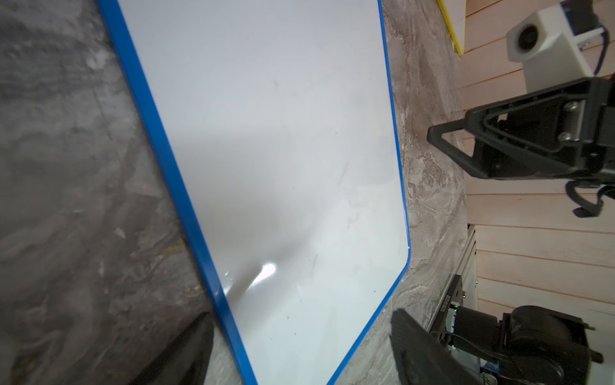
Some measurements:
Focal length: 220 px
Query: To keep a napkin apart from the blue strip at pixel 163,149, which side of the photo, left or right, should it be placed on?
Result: Right
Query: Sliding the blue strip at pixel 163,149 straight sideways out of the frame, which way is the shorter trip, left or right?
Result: Left
